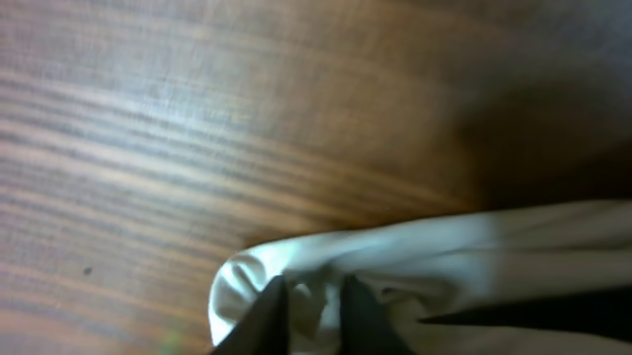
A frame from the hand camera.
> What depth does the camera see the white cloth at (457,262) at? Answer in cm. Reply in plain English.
The white cloth sits about 8.8 centimetres away.
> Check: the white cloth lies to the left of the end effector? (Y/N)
N.
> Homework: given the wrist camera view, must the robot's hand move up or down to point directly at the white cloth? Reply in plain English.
Up, as the camera sees it.
